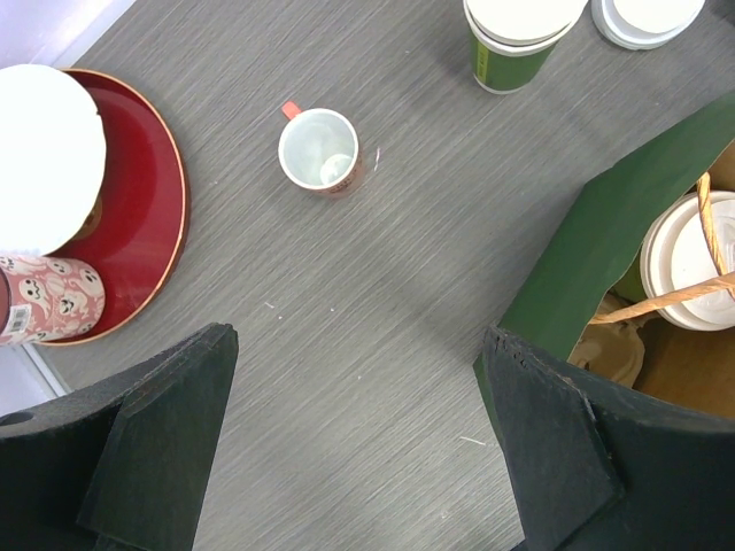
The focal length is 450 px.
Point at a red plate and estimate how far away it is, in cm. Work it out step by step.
Position in the image: (131, 238)
Edge pixels: (110, 332), (132, 88)
Apparent size = √((132 - 110)² + (332 - 88)²) = 245 px
Physical size ≈ 26.2 cm
Distance = focal length · physical size / apparent size = 450 · 26.2 / 245 = 48.1 cm
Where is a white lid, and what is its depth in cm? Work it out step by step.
Position in the image: (519, 22)
Edge pixels: (476, 21), (572, 21)
Apparent size = 572 - 476 = 96 px
Physical size ≈ 6.6 cm
Distance = focal length · physical size / apparent size = 450 · 6.6 / 96 = 30.9 cm
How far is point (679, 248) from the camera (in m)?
0.28
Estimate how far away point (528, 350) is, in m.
0.12
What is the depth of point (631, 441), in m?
0.07
